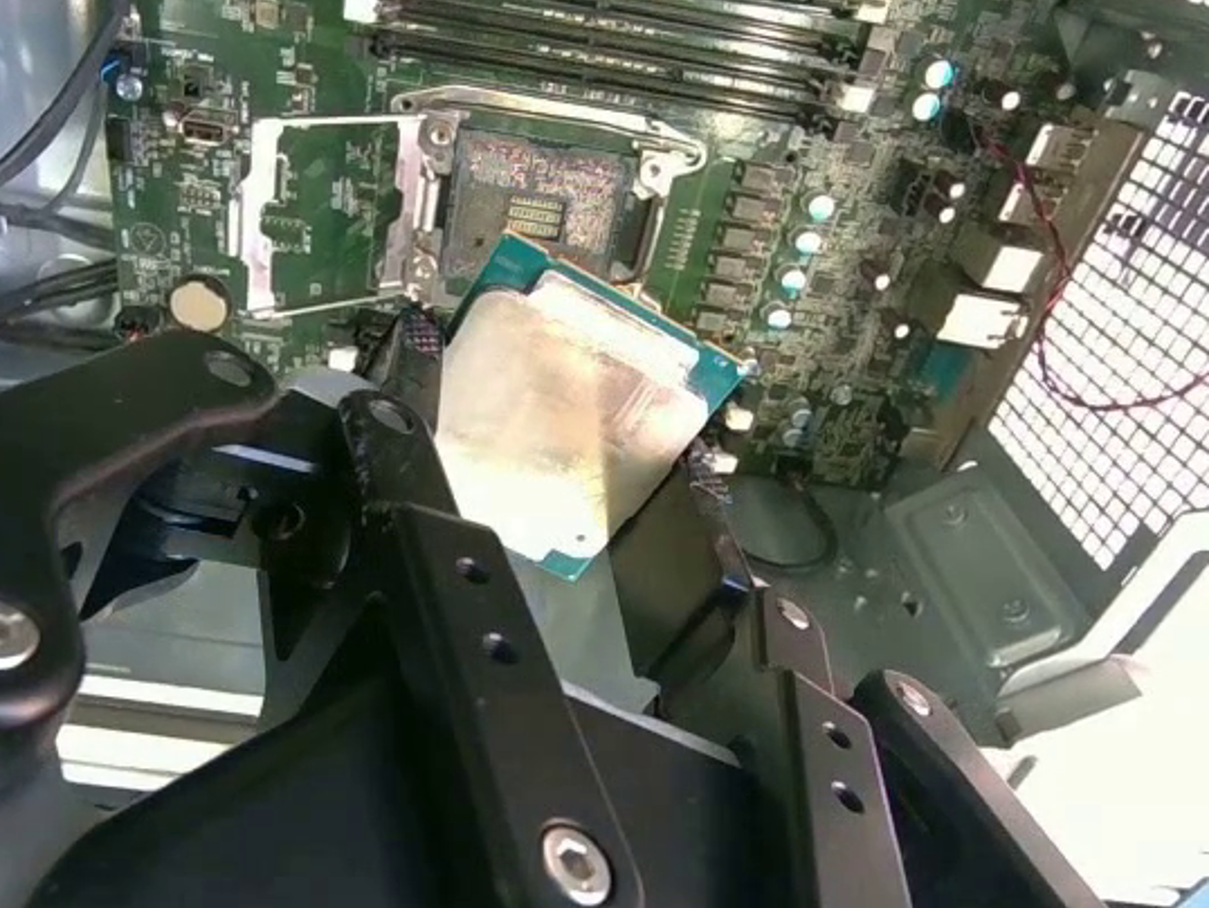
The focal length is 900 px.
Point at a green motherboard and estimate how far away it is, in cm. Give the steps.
Position in the image: (731, 126)
Endpoints: (115, 214), (983, 214)
Span in the image = 983 - 115 = 868 px
Physical span ≈ 29.2 cm
Distance = focal length · physical span / span in the image = 900 · 29.2 / 868 = 30.3 cm
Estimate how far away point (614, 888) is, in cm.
6.2
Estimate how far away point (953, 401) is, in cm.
32.0
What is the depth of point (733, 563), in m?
0.126
